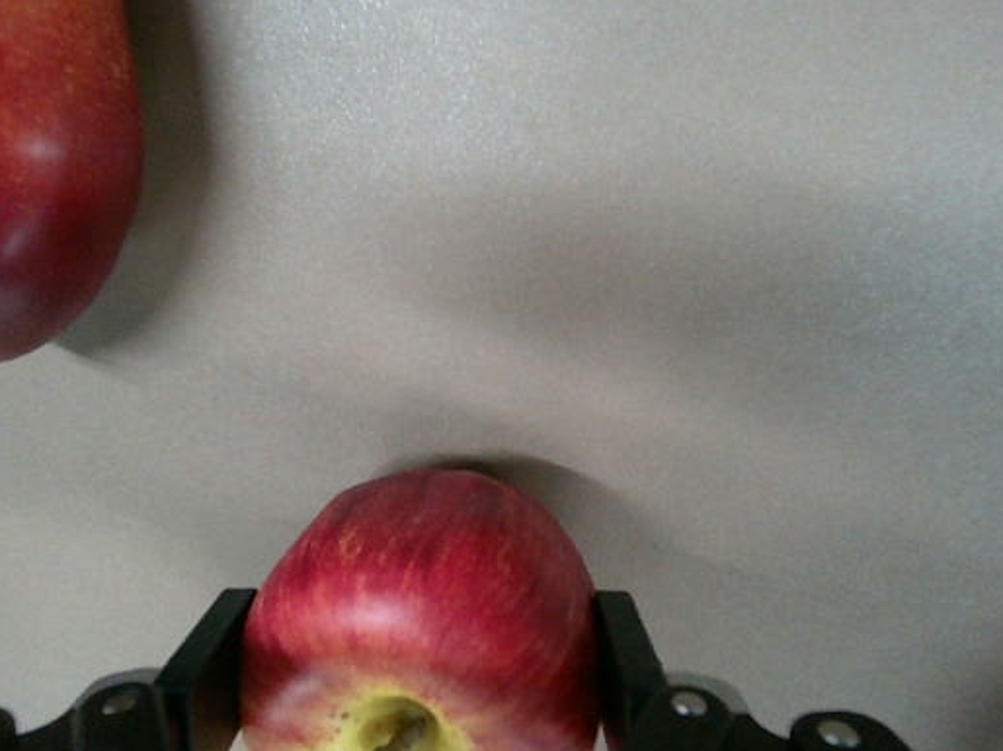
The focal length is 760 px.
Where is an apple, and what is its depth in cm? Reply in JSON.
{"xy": [420, 646], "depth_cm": 12.5}
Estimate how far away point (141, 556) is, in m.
0.202
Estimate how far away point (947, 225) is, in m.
0.148
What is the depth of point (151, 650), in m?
0.210
